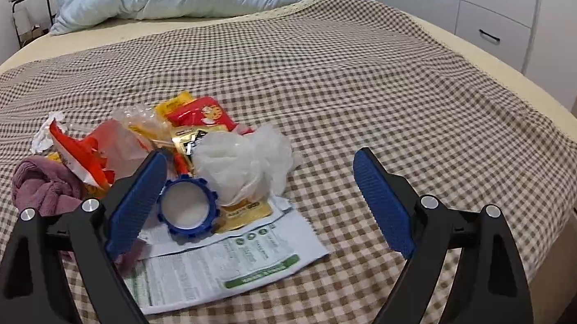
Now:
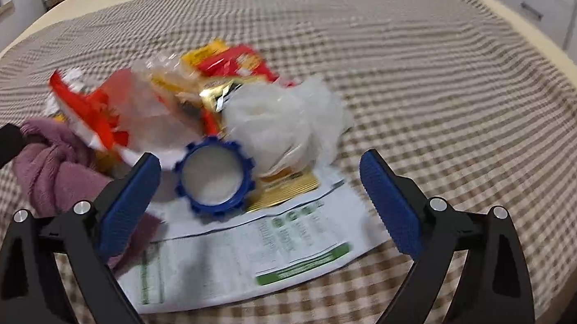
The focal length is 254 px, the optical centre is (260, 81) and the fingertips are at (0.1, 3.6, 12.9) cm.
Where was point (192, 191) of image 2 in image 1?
[170, 218]
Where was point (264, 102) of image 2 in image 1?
[225, 147]
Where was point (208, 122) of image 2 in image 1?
[179, 164]
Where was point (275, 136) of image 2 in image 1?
[234, 173]
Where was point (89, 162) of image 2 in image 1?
[81, 197]
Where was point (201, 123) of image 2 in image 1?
[174, 164]
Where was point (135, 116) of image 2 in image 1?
[120, 158]
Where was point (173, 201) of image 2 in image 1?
[154, 227]
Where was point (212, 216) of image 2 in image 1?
[187, 238]
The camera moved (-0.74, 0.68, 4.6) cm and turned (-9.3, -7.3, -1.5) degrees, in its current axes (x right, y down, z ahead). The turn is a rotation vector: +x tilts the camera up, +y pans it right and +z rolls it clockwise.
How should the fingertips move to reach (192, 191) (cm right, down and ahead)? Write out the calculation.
Same point in image 1: (170, 218)
Lens distortion: too large to triangulate
Depth ≈ 14.7 cm
Right of the camera ≈ -4.3 cm
Down from the camera ≈ 7.0 cm
Offset = (right, down, depth) - fingertips = (-4.3, 7.0, 14.7) - (0.1, 3.6, 12.9) = (-4.4, 3.4, 1.8) cm
Between the fingers? no
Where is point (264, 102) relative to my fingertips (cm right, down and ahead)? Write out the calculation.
Same point in image 1: (225, 147)
Lens distortion: small
Corrected for the turn = (225, 147) rotated by (9.3, 7.3, 1.5) degrees = (257, 103)
Disparity in x = 257 - 264 = -7 px, too small to triangulate
Depth ≈ 17.6 cm
Right of the camera = (x - centre x) * depth / focal length = (264 - 260) * 17.6 / 254 = 0.3 cm
Down from the camera = (y - centre y) * depth / focal length = (102 - 81) * 17.6 / 254 = 1.5 cm
Offset = (right, down, depth) - fingertips = (0.3, 1.5, 17.6) - (0.1, 3.6, 12.9) = (0.2, -2.1, 4.7) cm
Between the fingers? no
